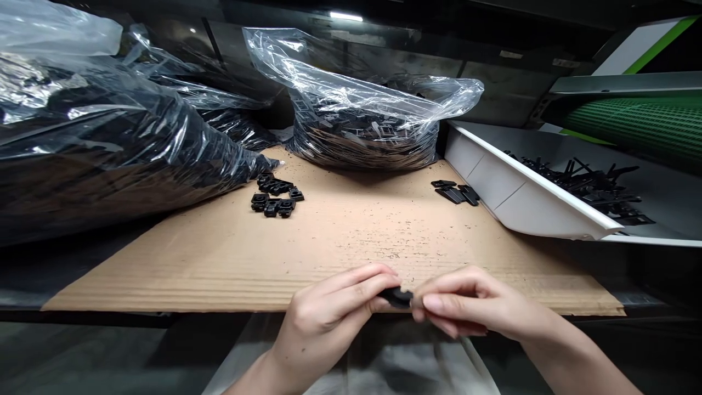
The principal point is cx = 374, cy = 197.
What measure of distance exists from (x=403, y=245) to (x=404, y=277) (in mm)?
50

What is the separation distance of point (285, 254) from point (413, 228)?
6.80 inches

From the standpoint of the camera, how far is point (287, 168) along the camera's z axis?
0.357 m

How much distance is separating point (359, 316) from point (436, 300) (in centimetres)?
6.0

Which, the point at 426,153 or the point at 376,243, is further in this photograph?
the point at 426,153

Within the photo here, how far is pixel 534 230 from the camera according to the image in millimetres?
230

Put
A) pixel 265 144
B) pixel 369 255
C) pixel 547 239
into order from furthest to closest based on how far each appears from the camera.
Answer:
pixel 265 144 > pixel 547 239 > pixel 369 255

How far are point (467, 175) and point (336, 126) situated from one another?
30.3cm

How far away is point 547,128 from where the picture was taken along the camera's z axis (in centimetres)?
53.9

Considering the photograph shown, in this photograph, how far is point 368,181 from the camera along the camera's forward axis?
0.358 m

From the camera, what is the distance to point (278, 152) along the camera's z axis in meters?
0.412

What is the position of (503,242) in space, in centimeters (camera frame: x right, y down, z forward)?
(19.0, 8.8, 25.8)

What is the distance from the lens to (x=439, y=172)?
428 millimetres

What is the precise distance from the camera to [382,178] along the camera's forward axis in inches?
14.66

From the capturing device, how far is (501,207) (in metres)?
0.285

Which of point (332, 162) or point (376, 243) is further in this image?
point (332, 162)

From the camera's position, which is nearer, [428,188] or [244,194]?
[244,194]

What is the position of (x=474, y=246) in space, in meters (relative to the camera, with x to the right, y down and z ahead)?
(0.139, 0.091, 0.244)

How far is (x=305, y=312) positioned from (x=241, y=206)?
224mm

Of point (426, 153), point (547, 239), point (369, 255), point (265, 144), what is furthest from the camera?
point (265, 144)

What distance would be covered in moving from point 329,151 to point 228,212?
196 millimetres

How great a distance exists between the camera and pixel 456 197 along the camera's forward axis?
1.088 ft

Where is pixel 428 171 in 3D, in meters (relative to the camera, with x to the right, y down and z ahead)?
(0.129, -0.082, 0.424)
